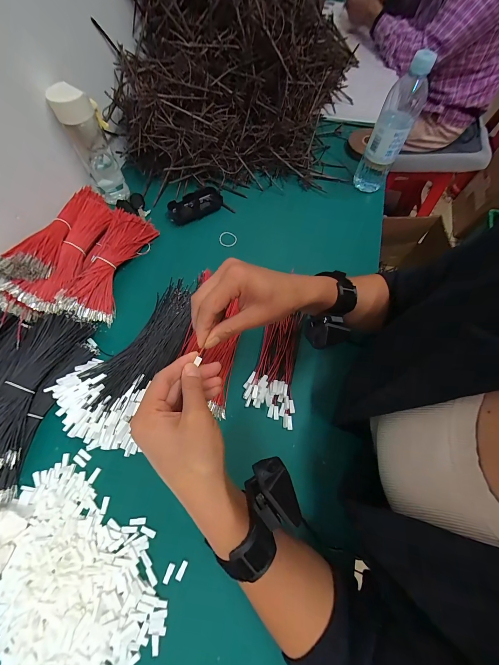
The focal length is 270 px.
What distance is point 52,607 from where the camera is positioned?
0.305 meters

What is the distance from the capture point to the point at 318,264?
78.7 centimetres

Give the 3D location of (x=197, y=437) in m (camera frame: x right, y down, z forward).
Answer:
(-0.042, 0.085, 0.221)

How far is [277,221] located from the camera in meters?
0.664

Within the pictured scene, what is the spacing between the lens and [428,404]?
0.248 meters

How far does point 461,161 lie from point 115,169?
1338 mm

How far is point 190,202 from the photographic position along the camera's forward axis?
577mm

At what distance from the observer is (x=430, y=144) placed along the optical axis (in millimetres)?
1110

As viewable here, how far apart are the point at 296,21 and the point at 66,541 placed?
3.144ft

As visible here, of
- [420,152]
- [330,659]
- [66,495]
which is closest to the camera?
[330,659]

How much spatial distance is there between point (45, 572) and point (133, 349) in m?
0.283

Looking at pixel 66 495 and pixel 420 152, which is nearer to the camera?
pixel 66 495

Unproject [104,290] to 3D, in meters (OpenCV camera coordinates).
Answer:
(-0.247, -0.071, 0.463)

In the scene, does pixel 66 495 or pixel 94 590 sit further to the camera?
pixel 66 495

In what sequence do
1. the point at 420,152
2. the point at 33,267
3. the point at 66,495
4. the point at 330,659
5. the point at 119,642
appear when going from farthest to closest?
1. the point at 420,152
2. the point at 33,267
3. the point at 66,495
4. the point at 119,642
5. the point at 330,659

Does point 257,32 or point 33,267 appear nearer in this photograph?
point 33,267

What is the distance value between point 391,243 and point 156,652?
155.3 cm

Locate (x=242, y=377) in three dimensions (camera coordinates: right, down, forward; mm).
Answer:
(-11, 71, 427)

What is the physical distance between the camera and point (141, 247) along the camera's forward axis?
0.526 metres

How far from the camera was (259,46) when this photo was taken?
0.518 m

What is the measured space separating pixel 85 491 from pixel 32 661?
158mm

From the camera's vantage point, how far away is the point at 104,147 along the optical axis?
20.79 inches

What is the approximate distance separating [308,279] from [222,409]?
0.228 meters
